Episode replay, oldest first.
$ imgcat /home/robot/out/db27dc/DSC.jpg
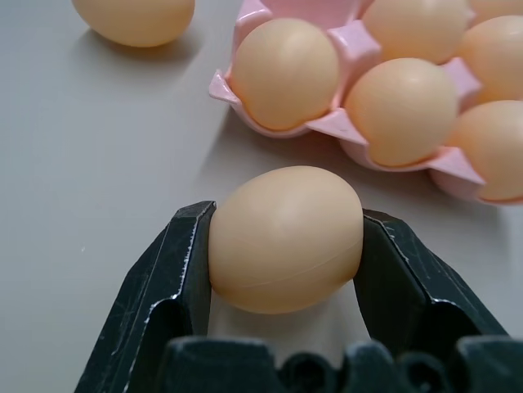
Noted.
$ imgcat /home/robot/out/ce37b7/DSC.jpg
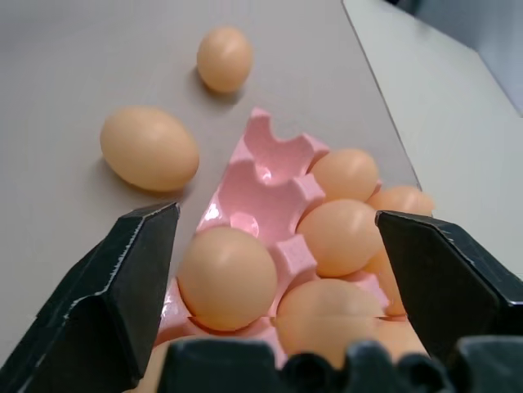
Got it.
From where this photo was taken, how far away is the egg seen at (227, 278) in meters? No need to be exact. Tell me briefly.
0.12 meters, roughly.
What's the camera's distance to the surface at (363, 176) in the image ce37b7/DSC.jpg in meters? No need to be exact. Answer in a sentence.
It's roughly 0.20 meters from the lens.
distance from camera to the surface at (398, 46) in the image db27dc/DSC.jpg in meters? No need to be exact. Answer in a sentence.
I'd estimate 0.13 meters.
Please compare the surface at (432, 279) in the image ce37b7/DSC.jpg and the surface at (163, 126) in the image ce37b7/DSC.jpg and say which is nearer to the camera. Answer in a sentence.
The surface at (432, 279) in the image ce37b7/DSC.jpg is in front.
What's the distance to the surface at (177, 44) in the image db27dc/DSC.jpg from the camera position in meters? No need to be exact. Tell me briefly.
0.15 meters from the camera.
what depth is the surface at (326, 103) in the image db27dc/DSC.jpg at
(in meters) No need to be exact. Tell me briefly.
About 0.11 meters.
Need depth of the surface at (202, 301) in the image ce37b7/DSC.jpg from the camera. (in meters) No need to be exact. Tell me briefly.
0.12 meters.
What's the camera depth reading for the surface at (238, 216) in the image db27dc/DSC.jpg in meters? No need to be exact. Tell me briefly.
Around 0.08 meters.
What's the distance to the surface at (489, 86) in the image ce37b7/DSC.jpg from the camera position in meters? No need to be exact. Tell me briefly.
About 0.64 meters from the camera.
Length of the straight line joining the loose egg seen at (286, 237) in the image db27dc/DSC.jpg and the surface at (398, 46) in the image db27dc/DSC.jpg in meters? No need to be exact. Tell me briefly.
About 0.10 meters apart.
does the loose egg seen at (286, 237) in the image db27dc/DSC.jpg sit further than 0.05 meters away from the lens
yep
